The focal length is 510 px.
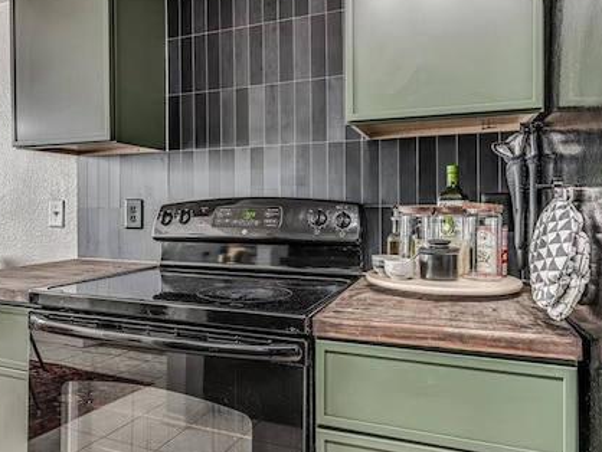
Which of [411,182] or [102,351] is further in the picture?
[411,182]

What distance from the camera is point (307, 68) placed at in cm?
187

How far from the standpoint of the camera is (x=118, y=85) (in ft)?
5.88

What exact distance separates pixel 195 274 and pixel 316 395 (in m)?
0.85

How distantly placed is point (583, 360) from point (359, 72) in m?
0.90

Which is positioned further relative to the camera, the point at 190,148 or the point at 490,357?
the point at 190,148

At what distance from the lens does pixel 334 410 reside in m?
1.13

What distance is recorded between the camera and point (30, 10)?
187 centimetres

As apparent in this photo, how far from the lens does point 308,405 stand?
114 centimetres

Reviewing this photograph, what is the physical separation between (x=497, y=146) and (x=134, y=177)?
4.61ft

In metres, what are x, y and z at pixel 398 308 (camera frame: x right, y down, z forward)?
(0.22, 0.19, 1.20)

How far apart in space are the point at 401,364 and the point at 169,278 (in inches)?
36.3

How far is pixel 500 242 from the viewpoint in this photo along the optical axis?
4.87ft

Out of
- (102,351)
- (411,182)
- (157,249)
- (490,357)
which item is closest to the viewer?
(490,357)

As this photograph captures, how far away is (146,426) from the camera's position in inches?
50.9

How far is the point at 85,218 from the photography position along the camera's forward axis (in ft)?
7.32

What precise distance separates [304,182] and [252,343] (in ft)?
2.76

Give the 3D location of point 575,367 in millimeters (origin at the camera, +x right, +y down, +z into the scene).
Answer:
(493, 256, 988)

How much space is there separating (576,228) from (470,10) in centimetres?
70

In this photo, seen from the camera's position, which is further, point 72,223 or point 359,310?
point 72,223

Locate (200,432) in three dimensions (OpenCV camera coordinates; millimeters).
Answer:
(-243, 495, 1230)

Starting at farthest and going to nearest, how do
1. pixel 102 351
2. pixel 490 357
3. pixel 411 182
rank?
pixel 411 182 > pixel 102 351 > pixel 490 357

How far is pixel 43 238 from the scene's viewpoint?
7.75 ft
